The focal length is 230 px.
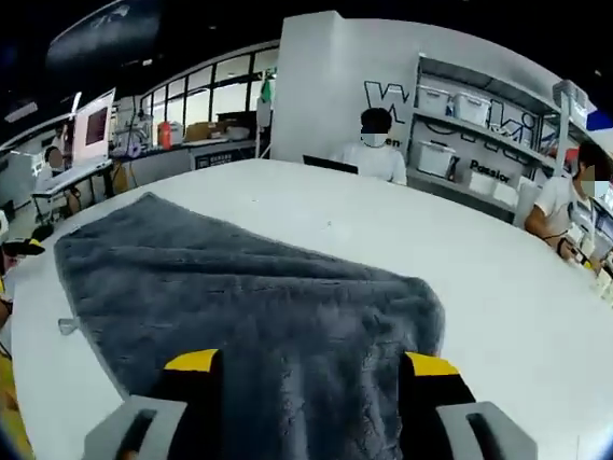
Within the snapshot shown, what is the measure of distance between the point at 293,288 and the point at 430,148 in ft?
6.286

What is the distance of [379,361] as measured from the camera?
17.1 cm

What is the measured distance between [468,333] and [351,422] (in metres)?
0.187

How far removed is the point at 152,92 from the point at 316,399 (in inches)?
282.49

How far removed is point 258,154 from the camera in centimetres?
258.9

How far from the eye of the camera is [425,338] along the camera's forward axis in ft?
0.644

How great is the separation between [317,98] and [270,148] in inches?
34.51

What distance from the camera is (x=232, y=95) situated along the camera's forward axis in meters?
3.492

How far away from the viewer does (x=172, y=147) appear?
6.469ft

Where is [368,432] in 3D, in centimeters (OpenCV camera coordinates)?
(4.4, 14.4, 10.9)

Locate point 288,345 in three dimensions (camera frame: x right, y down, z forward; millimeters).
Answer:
(-17, 102, 183)

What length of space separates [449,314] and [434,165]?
1.815 m

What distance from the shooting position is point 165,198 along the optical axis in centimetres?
55.4

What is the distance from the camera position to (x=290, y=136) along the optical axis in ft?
8.692

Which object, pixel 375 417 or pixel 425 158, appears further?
pixel 425 158

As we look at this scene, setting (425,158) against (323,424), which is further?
(425,158)

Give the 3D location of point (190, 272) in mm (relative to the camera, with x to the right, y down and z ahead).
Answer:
(-145, 50, 252)

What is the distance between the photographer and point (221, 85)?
11.590 feet

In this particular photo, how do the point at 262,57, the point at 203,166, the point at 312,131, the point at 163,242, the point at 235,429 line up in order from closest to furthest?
1. the point at 235,429
2. the point at 163,242
3. the point at 203,166
4. the point at 312,131
5. the point at 262,57

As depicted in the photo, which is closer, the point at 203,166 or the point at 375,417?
the point at 375,417

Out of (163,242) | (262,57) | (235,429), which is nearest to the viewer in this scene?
(235,429)

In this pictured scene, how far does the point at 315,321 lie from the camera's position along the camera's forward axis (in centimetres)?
21.1

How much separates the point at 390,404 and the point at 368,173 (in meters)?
1.498
